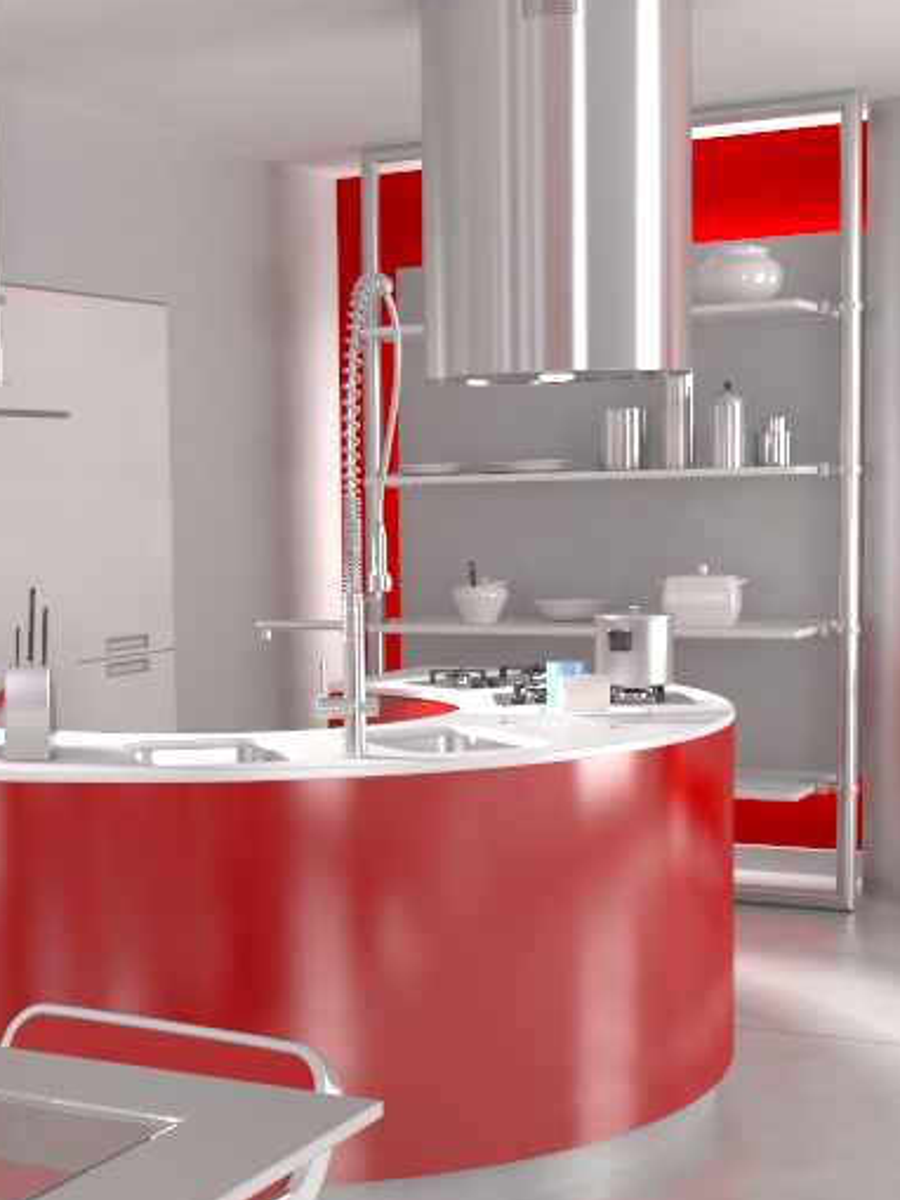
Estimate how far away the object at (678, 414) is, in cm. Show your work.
Edge pixels: (676, 372), (676, 468)
Actual size ≈ 31.5 cm
Size in pixels = 468 - 372 = 96 px
Focal length ≈ 2090 px
Distance from the camera = focal length * actual size / size in pixels = 2090 * 31.5 / 96 = 685.8 cm
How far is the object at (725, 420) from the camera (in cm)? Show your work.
Edge pixels: (727, 381), (731, 469)
Actual size ≈ 28.2 cm
Size in pixels = sqrt((731 - 727)^2 + (469 - 381)^2) = 88 px
Distance from the camera = focal length * actual size / size in pixels = 2090 * 28.2 / 88 = 669.8 cm
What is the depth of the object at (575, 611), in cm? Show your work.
Edge pixels: (533, 607), (609, 607)
Actual size ≈ 26.3 cm
Size in pixels = 609 - 533 = 76 px
Distance from the camera = focal length * actual size / size in pixels = 2090 * 26.3 / 76 = 723.2 cm
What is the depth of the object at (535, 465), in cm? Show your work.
Edge pixels: (492, 465), (568, 462)
Actual size ≈ 25.7 cm
Size in pixels = sqrt((568 - 492)^2 + (465 - 462)^2) = 76 px
Distance from the camera = focal length * actual size / size in pixels = 2090 * 25.7 / 76 = 706.8 cm
